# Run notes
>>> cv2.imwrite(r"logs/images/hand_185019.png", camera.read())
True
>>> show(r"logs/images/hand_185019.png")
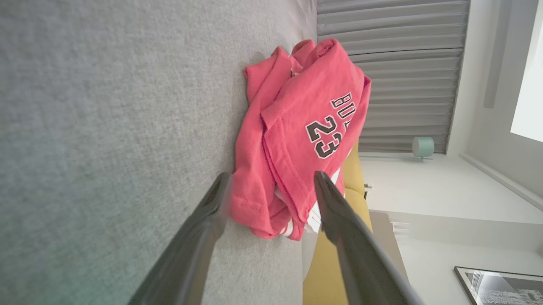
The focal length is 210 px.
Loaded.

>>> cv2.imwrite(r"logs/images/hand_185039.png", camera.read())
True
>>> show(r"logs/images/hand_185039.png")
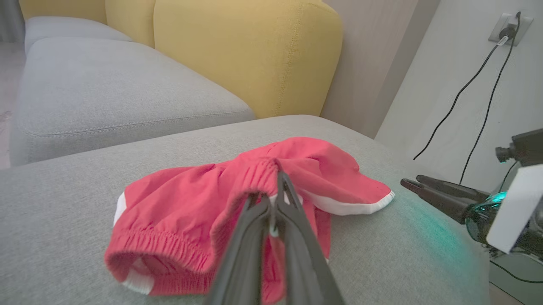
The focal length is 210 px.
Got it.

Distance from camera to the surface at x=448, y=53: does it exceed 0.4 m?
yes
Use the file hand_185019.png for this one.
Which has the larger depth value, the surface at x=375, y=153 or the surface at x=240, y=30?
the surface at x=375, y=153
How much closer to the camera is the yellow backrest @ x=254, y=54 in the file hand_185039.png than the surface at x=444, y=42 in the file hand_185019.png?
2.09 m
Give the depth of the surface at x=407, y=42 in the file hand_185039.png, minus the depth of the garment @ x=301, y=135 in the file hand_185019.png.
0.53 m
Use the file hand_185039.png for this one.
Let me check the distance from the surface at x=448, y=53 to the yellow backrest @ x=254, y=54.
0.75 m
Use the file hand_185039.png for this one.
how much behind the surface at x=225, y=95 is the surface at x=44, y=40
0.19 m
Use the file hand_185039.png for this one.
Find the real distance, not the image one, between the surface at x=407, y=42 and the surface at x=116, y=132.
0.92 m
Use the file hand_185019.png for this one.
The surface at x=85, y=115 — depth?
0.08 m
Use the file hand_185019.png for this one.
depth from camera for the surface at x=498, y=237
1.66 m
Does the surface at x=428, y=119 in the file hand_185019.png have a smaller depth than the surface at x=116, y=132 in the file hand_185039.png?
no
